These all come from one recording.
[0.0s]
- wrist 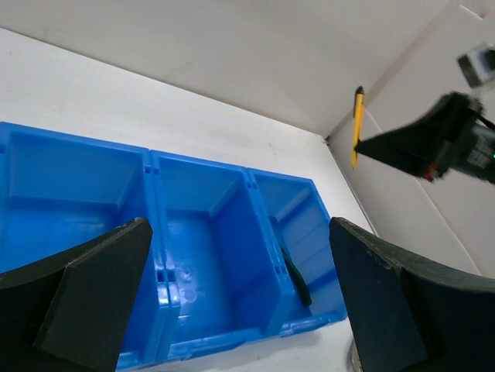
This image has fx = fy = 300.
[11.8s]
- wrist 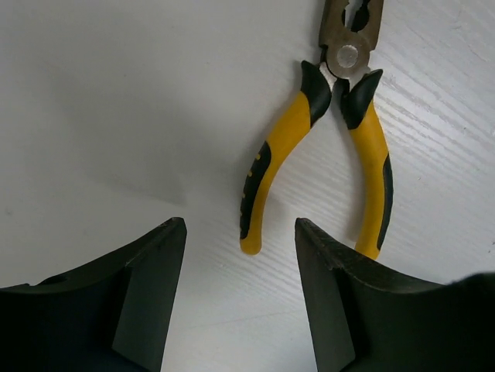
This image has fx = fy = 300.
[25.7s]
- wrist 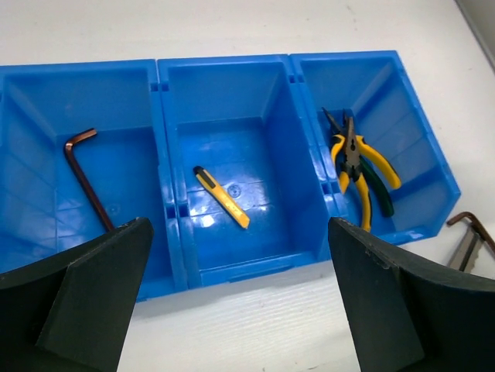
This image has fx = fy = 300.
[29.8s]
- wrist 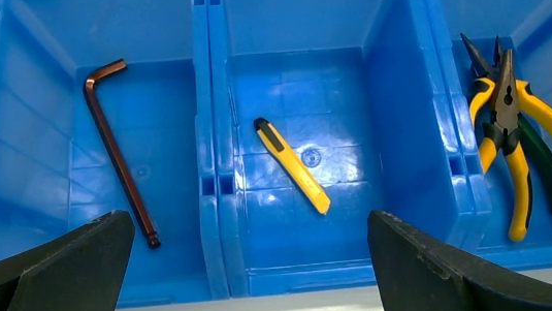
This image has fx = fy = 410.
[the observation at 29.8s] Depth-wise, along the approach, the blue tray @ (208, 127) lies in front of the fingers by 10 centimeters.
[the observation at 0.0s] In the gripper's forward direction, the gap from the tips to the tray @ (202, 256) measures 13 centimeters.
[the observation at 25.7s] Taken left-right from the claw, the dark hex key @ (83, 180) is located 19 centimeters left.
